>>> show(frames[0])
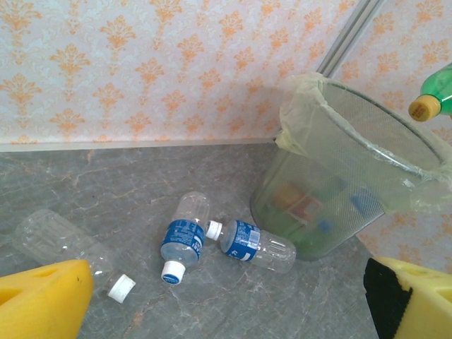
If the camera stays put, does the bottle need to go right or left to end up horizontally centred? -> Right
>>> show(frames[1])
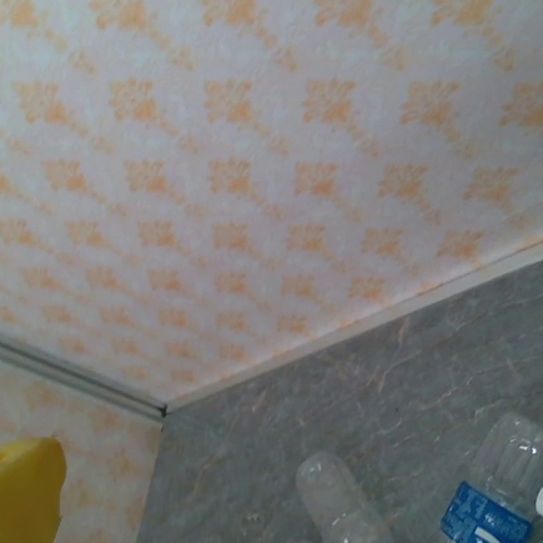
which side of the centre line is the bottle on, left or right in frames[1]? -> Right
